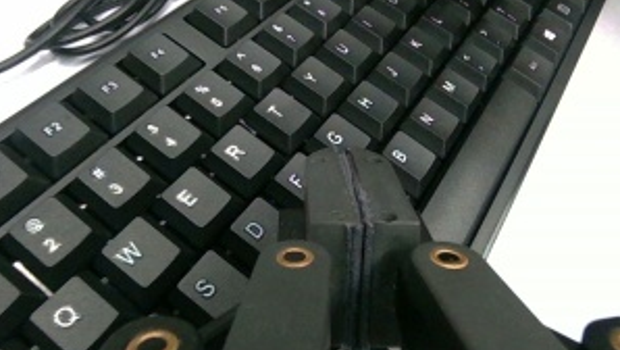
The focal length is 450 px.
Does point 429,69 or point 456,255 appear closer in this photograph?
point 456,255

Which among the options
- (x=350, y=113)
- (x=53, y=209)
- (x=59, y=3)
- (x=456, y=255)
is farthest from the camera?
(x=59, y=3)

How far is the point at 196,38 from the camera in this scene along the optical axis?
14.6cm

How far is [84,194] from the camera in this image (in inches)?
4.39

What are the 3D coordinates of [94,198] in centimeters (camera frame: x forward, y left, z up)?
(11.1, 5.3, -0.6)

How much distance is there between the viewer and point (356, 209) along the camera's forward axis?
2.98 inches

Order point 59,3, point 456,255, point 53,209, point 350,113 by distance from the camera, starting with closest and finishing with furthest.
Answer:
point 456,255 → point 53,209 → point 350,113 → point 59,3

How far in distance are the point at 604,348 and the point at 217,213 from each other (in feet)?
0.278

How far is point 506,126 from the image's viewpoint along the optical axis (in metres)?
0.155

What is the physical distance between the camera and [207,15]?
0.481 feet

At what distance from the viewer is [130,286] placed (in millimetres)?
103

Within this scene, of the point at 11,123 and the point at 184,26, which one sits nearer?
the point at 11,123

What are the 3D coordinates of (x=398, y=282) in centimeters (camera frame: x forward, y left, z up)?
(7.2, -1.4, -1.7)

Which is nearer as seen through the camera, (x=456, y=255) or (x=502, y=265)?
(x=456, y=255)

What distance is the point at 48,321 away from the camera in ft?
0.312

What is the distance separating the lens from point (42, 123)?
11.6cm

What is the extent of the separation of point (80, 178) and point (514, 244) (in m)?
0.132

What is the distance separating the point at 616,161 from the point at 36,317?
0.659 ft

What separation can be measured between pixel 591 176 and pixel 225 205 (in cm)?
14.0

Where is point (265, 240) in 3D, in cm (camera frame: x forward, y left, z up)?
(11.4, 1.1, -1.6)

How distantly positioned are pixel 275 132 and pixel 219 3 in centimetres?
5.4

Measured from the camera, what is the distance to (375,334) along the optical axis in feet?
0.251

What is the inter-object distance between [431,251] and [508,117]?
0.107 meters
